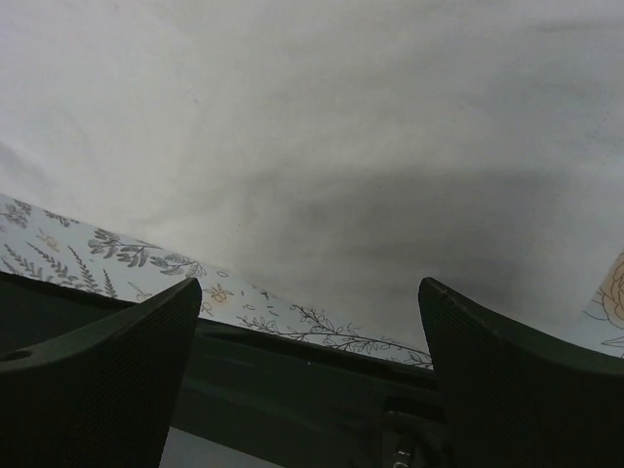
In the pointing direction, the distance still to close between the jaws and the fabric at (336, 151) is 4 cm.
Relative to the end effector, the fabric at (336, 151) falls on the right.
